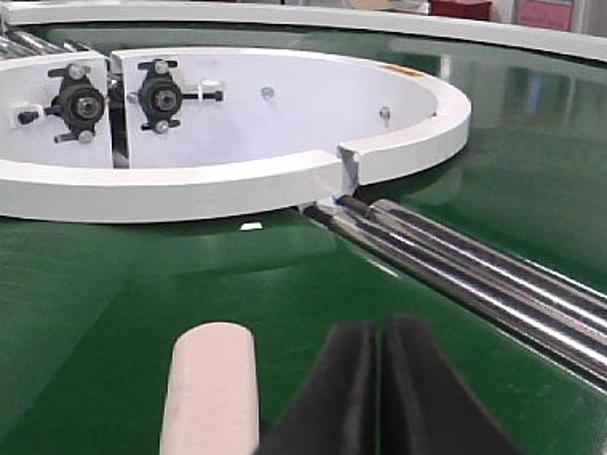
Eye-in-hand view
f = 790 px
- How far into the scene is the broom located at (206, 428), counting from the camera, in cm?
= 32.3
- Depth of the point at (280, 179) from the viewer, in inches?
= 26.1
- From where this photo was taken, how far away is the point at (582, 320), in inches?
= 20.3
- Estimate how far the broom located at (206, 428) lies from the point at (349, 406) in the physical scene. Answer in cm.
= 24.3
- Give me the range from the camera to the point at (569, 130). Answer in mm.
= 958
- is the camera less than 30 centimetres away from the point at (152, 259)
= no
